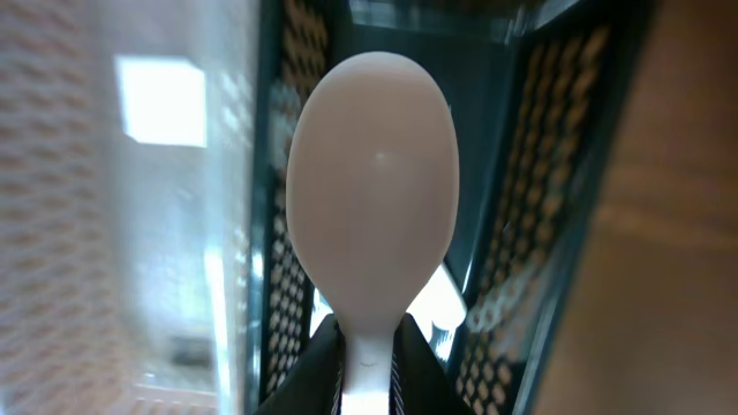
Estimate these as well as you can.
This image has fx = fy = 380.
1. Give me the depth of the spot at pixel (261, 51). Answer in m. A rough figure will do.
I'd estimate 0.13 metres.
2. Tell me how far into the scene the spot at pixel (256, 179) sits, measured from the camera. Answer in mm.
142 millimetres or so.
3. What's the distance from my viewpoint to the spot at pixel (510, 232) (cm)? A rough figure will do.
Estimated at 19 centimetres.
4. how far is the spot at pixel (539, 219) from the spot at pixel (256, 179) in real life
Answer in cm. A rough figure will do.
They're about 12 centimetres apart.
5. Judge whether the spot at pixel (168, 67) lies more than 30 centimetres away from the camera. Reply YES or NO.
NO
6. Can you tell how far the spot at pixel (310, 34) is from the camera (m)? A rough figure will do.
The camera is 0.16 metres from the spot at pixel (310, 34).
